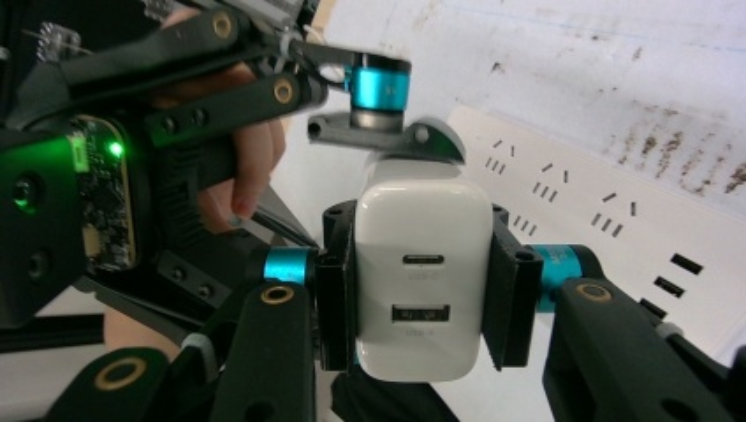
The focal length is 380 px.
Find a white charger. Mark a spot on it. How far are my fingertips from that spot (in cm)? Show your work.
Where the fingertips would meet: at (402, 232), depth ≈ 11.2 cm
White charger: at (423, 213), depth ≈ 8.3 cm
Forward = object depth − fingertip depth = 8.3 − 11.2 = -2.9 cm
Right of the fingertips ≈ 0.2 cm
Down from the fingertips ≈ -0.6 cm
Straight-line distance = √(forward² + right² + down²) = √((-2.9)² + 0.2² + (-0.6)²) = 3.0 cm
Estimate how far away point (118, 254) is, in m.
0.120
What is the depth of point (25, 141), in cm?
9.7
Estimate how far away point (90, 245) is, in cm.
12.0
